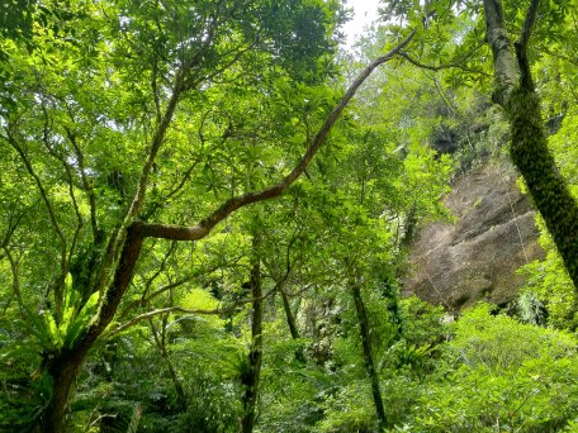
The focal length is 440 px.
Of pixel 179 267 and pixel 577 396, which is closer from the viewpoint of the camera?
pixel 577 396

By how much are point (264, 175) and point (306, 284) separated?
185 cm

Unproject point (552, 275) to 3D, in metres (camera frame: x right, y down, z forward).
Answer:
(4.60, 1.03, 7.53)

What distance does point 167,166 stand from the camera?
264 inches

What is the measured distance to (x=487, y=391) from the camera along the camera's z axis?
14.0 ft

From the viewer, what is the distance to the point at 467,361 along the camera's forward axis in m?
8.45

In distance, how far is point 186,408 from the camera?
9933 millimetres

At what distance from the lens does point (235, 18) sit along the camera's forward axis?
4.49 metres

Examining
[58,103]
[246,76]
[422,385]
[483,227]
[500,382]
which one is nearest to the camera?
[500,382]

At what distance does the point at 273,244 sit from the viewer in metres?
6.02

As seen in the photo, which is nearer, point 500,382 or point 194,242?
point 500,382

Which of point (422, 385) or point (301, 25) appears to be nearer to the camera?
point (301, 25)

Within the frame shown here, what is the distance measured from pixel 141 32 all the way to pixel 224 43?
3.37 feet

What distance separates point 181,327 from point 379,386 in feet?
25.3

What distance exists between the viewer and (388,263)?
26.2 feet

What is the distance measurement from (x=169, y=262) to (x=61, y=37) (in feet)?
15.2

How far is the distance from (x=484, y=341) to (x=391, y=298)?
6.64 ft

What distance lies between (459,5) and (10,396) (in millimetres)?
7221

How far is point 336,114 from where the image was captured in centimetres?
404

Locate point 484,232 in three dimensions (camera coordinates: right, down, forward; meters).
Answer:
(6.95, 0.56, 15.35)

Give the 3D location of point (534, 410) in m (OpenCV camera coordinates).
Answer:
(2.30, 1.83, 4.09)

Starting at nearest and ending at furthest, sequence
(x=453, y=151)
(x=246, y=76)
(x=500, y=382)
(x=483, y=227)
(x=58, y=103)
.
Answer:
(x=500, y=382) < (x=246, y=76) < (x=58, y=103) < (x=483, y=227) < (x=453, y=151)

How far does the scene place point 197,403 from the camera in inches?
380
